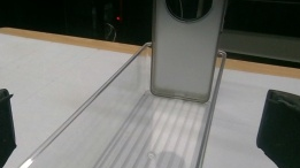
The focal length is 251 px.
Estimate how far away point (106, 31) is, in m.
2.120
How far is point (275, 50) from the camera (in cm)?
155.1
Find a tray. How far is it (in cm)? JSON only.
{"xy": [130, 148], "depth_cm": 26.2}
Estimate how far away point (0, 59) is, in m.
0.486
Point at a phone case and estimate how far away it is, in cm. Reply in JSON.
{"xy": [190, 31], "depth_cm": 29.5}
